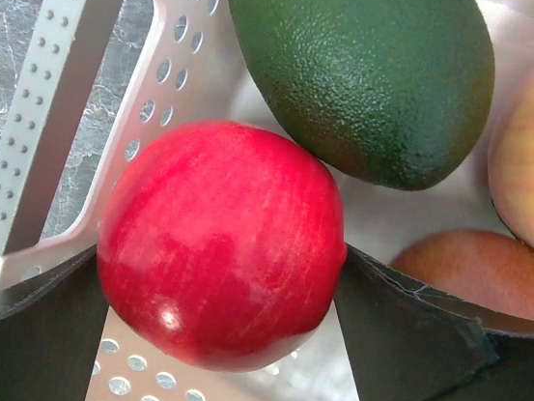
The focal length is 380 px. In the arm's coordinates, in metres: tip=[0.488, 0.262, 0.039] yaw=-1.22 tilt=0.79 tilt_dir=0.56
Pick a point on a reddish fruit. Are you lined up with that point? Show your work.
Reddish fruit: pixel (221, 245)
Where the gripper would land if lowered straight down: (220, 245)
Gap right in the image ≈ 0.011 m
Gap up in the image ≈ 0.012 m
Image right, in the arm's axes = (cos(yaw), sin(yaw)) = (cos(-1.22), sin(-1.22)) = (0.344, -0.939)
Image up, in the arm's axes = (-sin(yaw), cos(yaw)) = (0.939, 0.344)
Move = gap right × image right + gap up × image up = 0.011 × (0.344, -0.939) + 0.012 × (0.939, 0.344) = (0.015, -0.006) m
New position = tip + move = (0.488, 0.262) + (0.015, -0.006) = (0.503, 0.256) m
Length of the move = √(0.015² + (-0.006)²) = 0.016 m
Lined up (within 0.02 m)? 0.016 < 0.02, so yes
